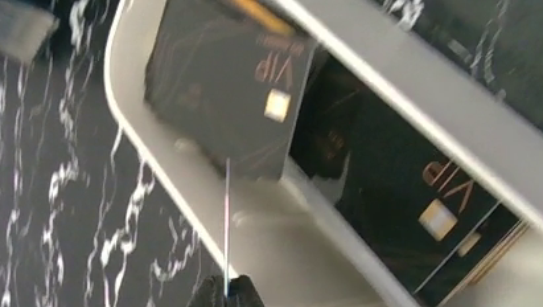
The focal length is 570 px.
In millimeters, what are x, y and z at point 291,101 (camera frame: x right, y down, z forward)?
(7, -19, 216)

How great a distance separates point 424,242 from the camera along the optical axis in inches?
7.82

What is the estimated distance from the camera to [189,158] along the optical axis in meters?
0.266

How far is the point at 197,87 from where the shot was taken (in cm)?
25.4

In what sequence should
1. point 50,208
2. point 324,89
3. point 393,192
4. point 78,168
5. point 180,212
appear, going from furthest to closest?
1. point 50,208
2. point 78,168
3. point 180,212
4. point 324,89
5. point 393,192

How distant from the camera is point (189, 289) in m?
0.373

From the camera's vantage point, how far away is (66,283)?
50.2 cm

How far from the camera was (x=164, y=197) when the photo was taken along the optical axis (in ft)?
1.289

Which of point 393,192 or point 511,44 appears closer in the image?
point 393,192

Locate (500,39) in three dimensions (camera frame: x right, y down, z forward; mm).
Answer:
(89, -44, 235)

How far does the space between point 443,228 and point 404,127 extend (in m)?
0.037

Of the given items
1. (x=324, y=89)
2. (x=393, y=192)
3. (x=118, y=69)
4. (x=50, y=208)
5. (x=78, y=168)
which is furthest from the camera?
(x=50, y=208)

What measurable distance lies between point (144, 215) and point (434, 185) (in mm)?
262

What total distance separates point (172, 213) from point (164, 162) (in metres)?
0.133

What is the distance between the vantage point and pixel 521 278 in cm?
22.4

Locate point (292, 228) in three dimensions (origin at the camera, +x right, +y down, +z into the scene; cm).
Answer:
(0.9, 3.3, 25.4)

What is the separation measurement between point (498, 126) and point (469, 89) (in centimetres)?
3.2

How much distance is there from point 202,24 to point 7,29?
29.9 centimetres

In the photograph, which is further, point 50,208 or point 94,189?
point 50,208

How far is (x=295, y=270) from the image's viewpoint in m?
0.236

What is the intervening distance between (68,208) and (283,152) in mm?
339

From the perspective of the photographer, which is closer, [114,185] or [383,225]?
[383,225]

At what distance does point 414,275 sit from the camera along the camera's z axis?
0.658 feet
